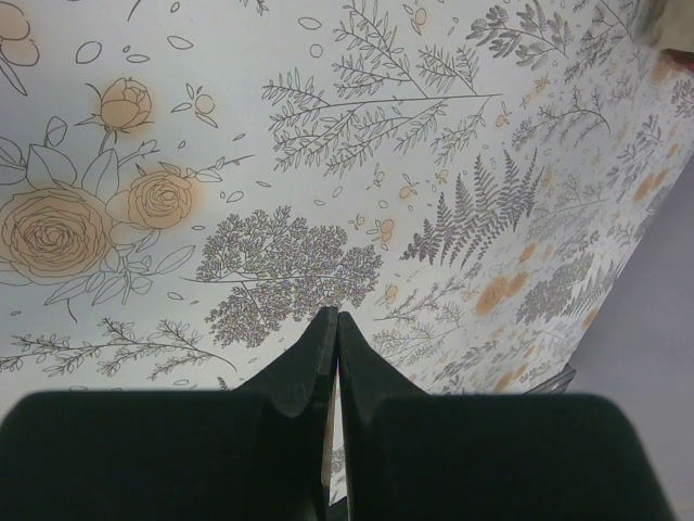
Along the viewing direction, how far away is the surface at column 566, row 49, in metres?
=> 0.29m
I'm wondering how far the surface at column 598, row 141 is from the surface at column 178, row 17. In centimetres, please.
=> 38cm
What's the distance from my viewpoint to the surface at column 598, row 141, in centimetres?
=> 39cm
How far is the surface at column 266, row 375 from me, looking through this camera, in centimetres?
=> 9cm
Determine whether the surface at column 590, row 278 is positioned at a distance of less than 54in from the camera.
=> yes
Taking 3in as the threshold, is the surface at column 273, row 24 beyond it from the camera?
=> yes
